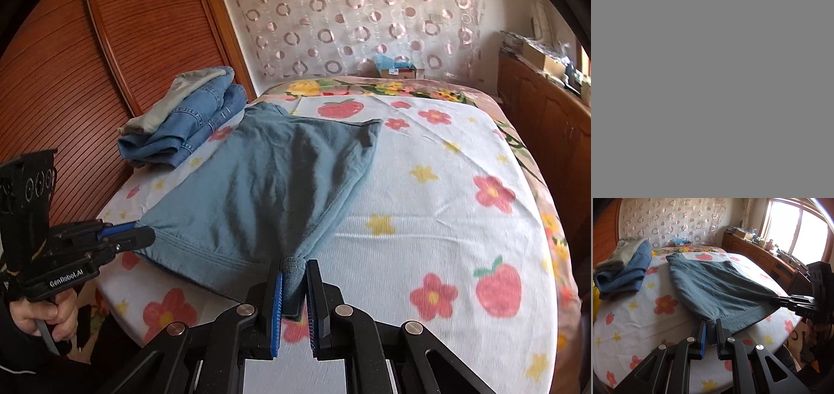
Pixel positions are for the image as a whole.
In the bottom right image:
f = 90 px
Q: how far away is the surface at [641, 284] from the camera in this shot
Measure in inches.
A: roughly 7.5 inches
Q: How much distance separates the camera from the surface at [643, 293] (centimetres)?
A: roughly 18.6 centimetres
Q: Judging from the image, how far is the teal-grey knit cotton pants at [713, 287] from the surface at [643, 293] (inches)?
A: roughly 7.0 inches
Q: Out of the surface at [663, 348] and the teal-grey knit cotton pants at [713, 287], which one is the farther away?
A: the teal-grey knit cotton pants at [713, 287]
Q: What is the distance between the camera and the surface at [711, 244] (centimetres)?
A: roughly 200.9 centimetres
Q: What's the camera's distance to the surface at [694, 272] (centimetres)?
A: roughly 22.8 centimetres
